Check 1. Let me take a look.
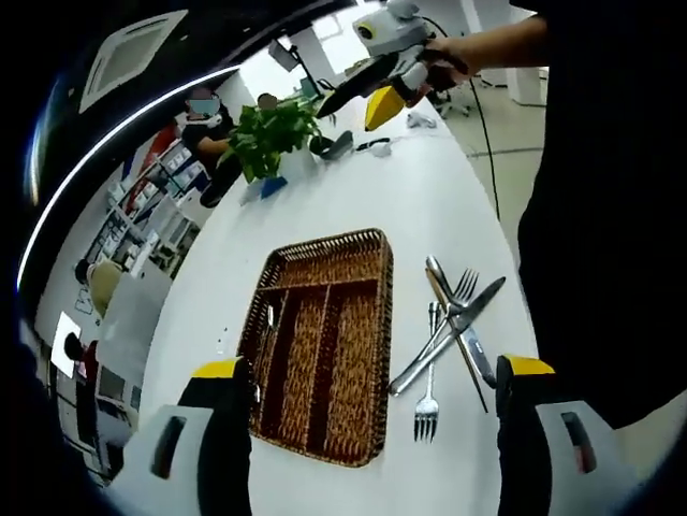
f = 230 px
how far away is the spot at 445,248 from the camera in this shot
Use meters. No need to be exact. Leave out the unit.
0.36
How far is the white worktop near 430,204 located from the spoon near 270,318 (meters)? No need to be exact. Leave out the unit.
0.38
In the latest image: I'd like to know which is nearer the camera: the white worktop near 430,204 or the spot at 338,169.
white worktop near 430,204
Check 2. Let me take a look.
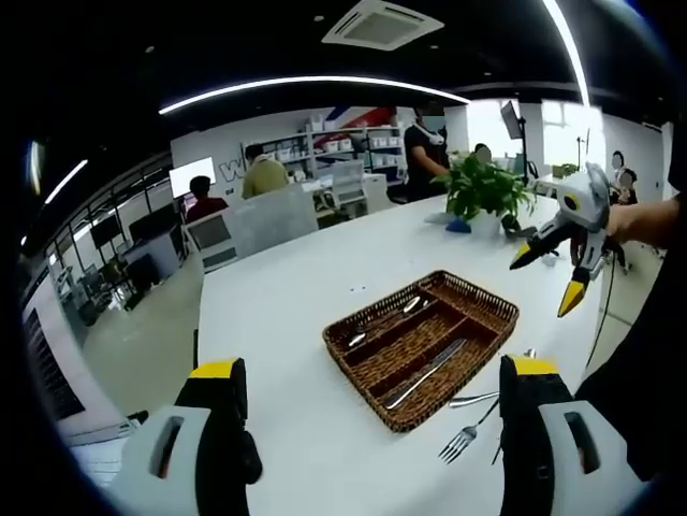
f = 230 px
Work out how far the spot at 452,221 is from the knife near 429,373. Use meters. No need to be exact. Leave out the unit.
0.79
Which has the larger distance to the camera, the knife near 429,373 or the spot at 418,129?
spot at 418,129
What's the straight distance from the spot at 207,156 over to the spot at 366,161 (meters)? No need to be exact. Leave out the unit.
3.40
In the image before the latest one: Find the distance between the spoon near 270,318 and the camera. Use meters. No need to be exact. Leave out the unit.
0.39
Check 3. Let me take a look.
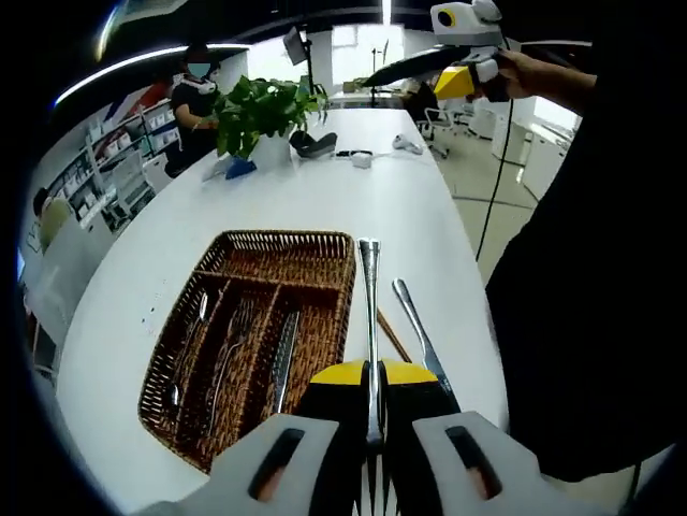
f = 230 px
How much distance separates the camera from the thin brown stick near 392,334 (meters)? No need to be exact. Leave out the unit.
0.27
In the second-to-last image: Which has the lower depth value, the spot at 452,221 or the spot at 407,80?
spot at 452,221
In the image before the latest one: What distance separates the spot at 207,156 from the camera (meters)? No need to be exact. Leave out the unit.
3.52
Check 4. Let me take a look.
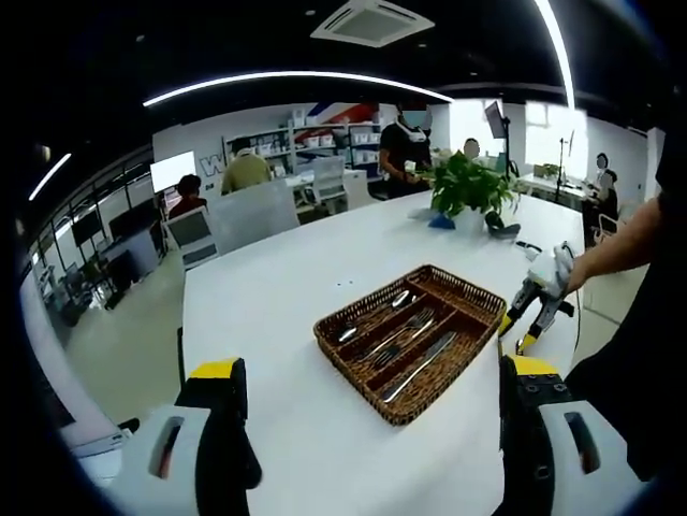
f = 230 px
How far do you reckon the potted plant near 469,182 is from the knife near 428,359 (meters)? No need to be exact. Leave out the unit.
0.63
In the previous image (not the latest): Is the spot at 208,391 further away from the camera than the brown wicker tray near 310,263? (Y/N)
N
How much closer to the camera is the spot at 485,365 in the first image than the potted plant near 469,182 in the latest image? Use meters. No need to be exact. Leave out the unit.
0.48
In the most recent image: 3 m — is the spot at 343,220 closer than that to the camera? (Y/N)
Y
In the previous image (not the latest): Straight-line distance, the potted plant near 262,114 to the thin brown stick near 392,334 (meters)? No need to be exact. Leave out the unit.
0.61
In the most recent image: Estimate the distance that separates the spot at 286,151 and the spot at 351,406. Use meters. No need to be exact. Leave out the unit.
5.34
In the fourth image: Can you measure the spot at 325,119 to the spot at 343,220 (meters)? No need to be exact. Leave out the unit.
4.83
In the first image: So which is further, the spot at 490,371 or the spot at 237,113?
spot at 237,113
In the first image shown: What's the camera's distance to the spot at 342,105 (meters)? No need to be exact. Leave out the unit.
0.26
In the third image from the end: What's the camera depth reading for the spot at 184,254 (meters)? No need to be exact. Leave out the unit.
3.50
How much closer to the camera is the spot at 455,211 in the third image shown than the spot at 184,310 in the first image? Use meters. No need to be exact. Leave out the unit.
0.11
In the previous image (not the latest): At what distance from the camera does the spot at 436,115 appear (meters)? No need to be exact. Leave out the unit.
2.19
